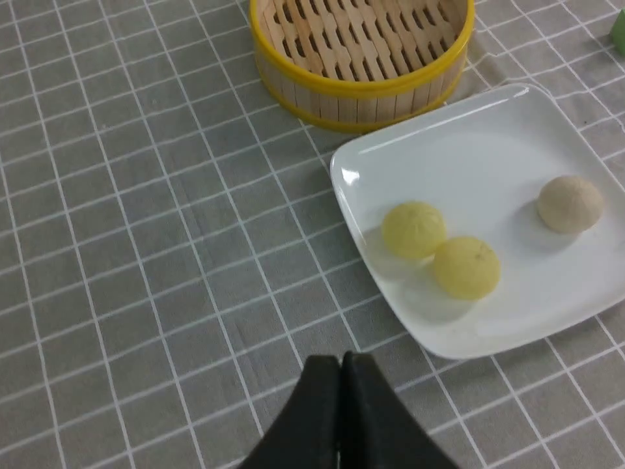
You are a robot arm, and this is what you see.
[request] Calculate the distance from pixel (40, 222) to the plate at (481, 144). Answer "missing" if you can't see it.
[reply] About 41.5 cm
[request] Could you estimate how far pixel (551, 49) is from the camera?
[reply] About 62.9 cm
[request] Which is at less depth: pixel (39, 125) or the yellow buns at (413, 230)? Answer "missing" if you can't see it.
[reply] The yellow buns at (413, 230)
[request] Is a beige bun visible? Write 1 for yes and 0 for no.
[reply] 1
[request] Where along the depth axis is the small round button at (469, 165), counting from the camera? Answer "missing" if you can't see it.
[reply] missing
